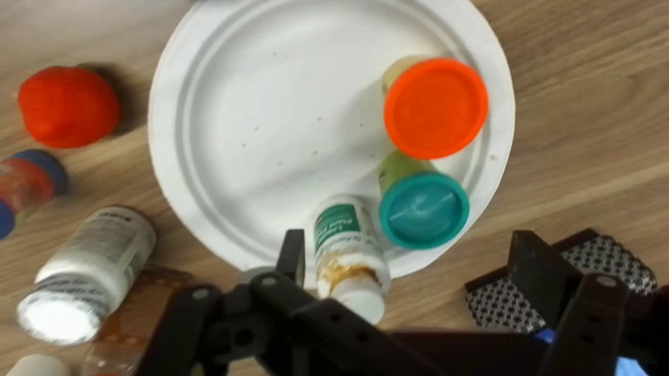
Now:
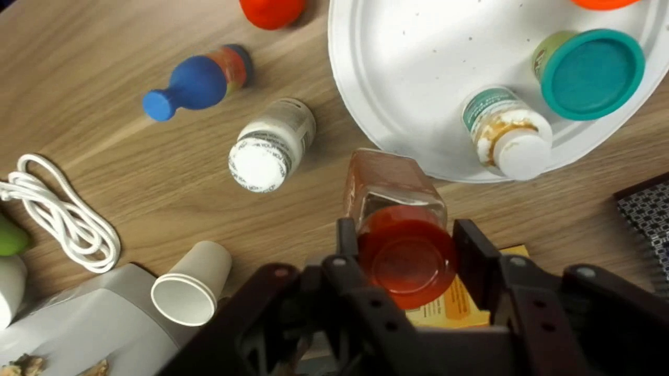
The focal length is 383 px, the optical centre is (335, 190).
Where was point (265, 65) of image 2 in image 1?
[83, 171]
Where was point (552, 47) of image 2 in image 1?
[391, 174]
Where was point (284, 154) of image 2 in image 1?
[93, 304]
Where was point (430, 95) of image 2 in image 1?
[281, 203]
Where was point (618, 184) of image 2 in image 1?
[466, 276]
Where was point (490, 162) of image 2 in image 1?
hidden
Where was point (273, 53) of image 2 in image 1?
[91, 159]
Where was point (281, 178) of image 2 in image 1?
[93, 330]
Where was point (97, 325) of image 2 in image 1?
out of view
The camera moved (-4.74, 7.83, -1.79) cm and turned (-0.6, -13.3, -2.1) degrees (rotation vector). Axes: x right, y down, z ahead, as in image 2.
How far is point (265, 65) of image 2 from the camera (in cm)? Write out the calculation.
Match in image 1: (83, 171)
Lens distortion: small
Without the rotation = (83, 171) rotated by (0.6, 13.3, 2.1) degrees = (196, 163)
Disparity in y = 163 - 65 = 98 px
Pixels from centre = 163 - 190 = -27 px
Depth = (focal length * move down - pixels from centre * move ahead) / disparity = (383 * 7.83 - (-27) * (-1.79)) / 98 = (2998.89 - 48.33) / 98 = 2950.56 / 98 = 30.1 cm
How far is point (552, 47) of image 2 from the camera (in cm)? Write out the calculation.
Match in image 1: (391, 174)
Lens distortion: small
Without the rotation = (391, 174) rotated by (0.6, 13.3, 2.1) degrees = (487, 173)
Disparity in y = 173 - 47 = 126 px
Pixels from centre = 173 - 190 = -17 px
Depth = (focal length * move down - pixels from centre * move ahead) / disparity = (383 * 7.83 - (-17) * (-1.79)) / 126 = (2998.89 - 30.43) / 126 = 2968.46 / 126 = 23.6 cm
